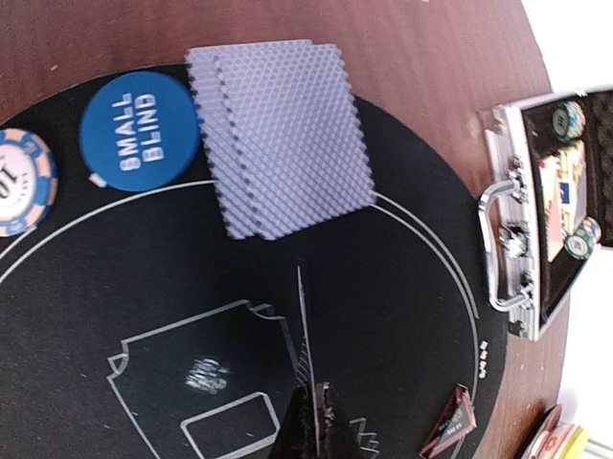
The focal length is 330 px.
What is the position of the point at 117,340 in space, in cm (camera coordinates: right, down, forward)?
(-8.1, 4.8, 11.4)

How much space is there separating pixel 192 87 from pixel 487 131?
0.675 ft

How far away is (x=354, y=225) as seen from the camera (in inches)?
6.45

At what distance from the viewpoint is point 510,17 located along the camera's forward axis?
0.247 m

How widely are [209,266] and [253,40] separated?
0.346 ft

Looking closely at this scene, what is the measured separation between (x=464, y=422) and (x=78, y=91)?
0.343 meters

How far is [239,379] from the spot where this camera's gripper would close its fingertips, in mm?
63

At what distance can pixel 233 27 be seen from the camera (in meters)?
0.129

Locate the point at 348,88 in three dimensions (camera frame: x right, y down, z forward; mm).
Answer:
(19, -70, 154)

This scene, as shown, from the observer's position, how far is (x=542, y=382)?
13.59 inches

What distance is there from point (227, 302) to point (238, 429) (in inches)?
2.80

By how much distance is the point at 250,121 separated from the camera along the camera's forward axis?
134 millimetres

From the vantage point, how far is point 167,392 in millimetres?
124

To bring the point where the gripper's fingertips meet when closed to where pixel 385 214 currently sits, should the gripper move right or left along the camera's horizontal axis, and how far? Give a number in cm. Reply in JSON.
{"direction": "right", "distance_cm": 3.8}

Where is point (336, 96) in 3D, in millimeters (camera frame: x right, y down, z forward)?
(13, -65, 152)

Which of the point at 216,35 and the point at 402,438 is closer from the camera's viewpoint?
the point at 216,35

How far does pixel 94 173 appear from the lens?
106 millimetres

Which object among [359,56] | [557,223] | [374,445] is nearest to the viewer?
[359,56]

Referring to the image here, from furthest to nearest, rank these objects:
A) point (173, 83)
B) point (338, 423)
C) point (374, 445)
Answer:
point (374, 445) → point (173, 83) → point (338, 423)

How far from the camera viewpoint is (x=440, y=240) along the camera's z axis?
19.6cm

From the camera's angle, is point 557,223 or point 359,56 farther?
point 557,223

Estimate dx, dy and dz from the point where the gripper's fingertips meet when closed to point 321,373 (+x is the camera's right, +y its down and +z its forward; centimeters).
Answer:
(0.4, 2.4, 6.9)

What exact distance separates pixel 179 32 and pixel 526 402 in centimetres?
51.5

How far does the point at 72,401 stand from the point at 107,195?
95 mm

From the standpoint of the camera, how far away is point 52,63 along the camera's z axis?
9.4 cm

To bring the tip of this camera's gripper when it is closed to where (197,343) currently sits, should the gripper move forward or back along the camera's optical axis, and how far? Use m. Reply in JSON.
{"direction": "forward", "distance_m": 0.038}

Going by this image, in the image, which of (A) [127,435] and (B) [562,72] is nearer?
(A) [127,435]
